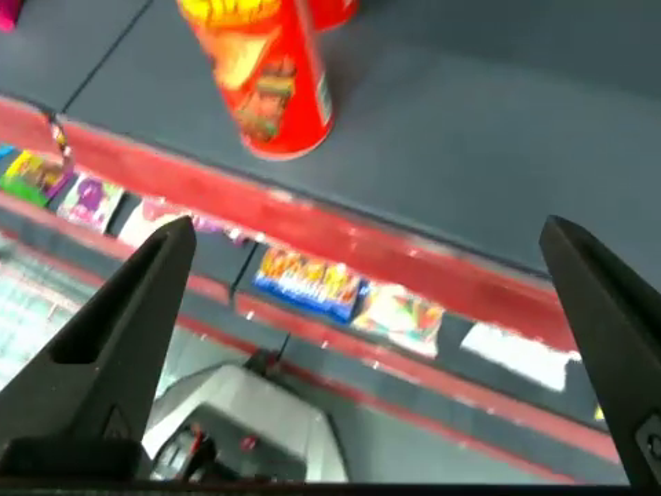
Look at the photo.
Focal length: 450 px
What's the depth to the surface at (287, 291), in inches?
27.1 inches
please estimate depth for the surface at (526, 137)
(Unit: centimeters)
28.1 centimeters
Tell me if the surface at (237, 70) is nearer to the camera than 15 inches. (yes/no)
yes
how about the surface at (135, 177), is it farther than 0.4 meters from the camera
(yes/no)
no
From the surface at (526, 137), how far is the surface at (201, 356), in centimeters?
106.0 centimeters
